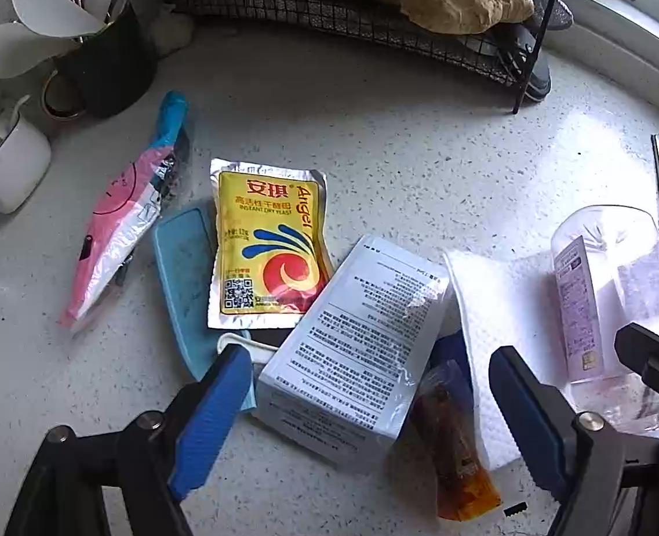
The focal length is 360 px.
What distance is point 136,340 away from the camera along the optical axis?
0.597 ft

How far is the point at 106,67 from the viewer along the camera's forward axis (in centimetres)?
22.3

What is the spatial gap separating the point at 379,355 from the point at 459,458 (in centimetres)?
5.7

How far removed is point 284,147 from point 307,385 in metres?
0.155

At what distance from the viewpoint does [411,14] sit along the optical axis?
0.570 feet

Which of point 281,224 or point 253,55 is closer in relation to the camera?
point 281,224

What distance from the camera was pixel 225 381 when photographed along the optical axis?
9.7cm

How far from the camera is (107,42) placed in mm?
207

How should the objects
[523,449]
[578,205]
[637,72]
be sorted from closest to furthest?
[523,449] → [578,205] → [637,72]

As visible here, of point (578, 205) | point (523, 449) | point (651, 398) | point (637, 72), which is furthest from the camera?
point (637, 72)

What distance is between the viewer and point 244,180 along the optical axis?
0.620 feet

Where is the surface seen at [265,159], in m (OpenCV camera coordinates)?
(-0.043, -0.070, 0.222)

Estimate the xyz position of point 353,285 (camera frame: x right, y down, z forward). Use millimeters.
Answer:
(11, 8, 171)

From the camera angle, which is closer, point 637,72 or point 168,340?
point 168,340

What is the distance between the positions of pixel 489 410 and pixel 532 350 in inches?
1.75

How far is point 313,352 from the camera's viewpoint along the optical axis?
15.0 cm

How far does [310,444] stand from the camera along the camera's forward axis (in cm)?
14.7

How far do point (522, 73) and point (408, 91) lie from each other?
0.291ft

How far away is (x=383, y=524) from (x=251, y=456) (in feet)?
0.235

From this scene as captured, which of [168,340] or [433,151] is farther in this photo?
[433,151]

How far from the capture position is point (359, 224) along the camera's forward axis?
0.649ft

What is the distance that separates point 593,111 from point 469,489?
30.9 cm

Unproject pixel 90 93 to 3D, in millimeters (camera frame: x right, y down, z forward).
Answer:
(-220, -149, 235)
